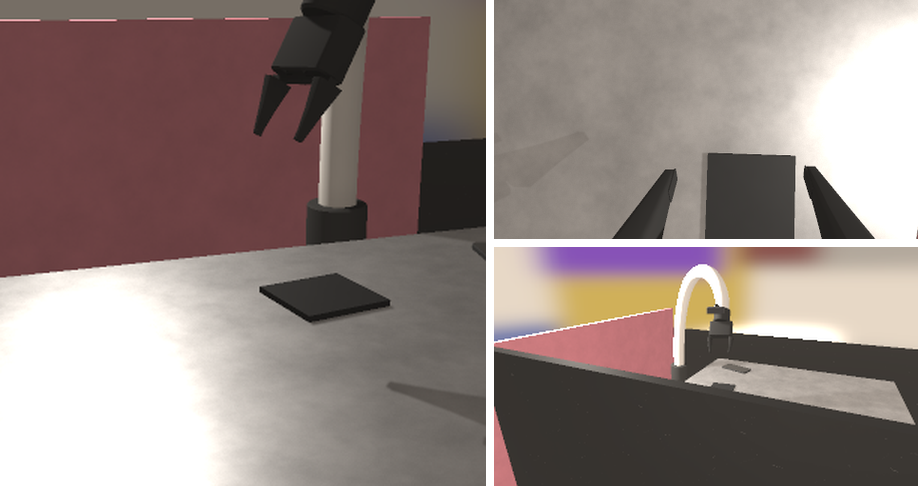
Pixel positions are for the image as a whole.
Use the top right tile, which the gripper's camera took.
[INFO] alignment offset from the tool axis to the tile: right 0.5 inches and down 5.7 inches
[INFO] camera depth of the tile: 12.7 inches
